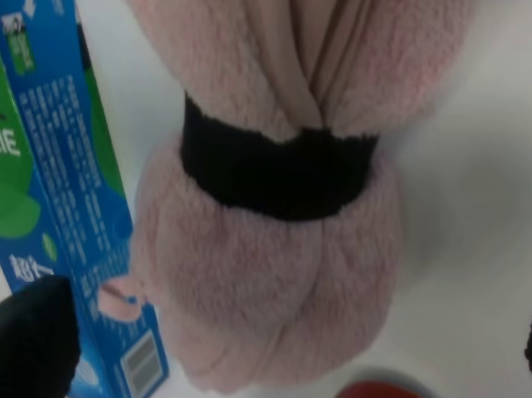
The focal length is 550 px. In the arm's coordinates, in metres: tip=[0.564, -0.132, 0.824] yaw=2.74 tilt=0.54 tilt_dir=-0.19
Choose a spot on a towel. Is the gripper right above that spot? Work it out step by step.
Towel: pixel (276, 270)
Spot straight below the gripper: (443, 156)
Offset right in the image ≈ -0.025 m
Offset up in the image ≈ -0.011 m
Image right, in the arm's axes = (cos(yaw), sin(yaw)) = (cos(2.74), sin(2.74)) = (-0.920, 0.391)
Image up, in the arm's axes = (-sin(yaw), cos(yaw)) = (-0.391, -0.920)
Move = offset right * image right + offset up * image up = -0.025 * (-0.920, 0.391) + (-0.011) * (-0.391, -0.920) = (0.027, 0.000) m
New position = tip + move = (0.564, -0.132) + (0.027, 0.000) = (0.591, -0.132) m
Distance to move = sqrt(0.027^2 + 0.000^2) = 0.027 m
Lined up (within 0.02 m)? 0.027 >= 0.02, so no
